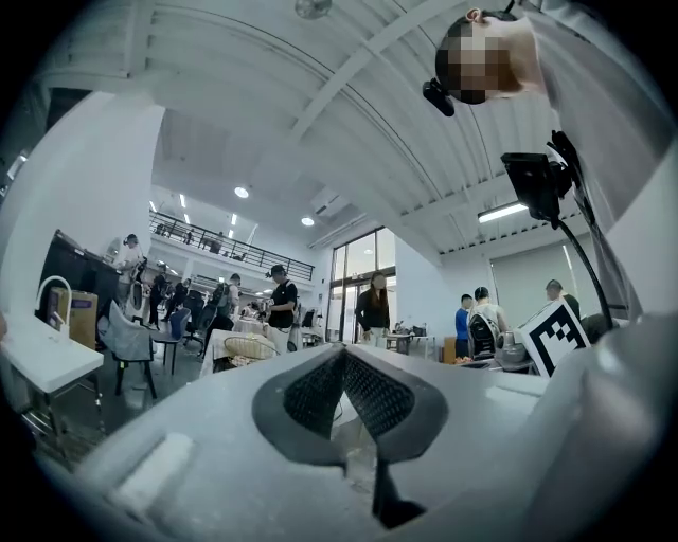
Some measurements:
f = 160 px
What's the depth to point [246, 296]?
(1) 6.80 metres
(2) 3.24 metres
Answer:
1
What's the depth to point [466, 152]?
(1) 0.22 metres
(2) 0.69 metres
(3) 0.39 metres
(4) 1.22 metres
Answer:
4
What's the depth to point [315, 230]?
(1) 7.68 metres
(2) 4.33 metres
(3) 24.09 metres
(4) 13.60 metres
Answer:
1
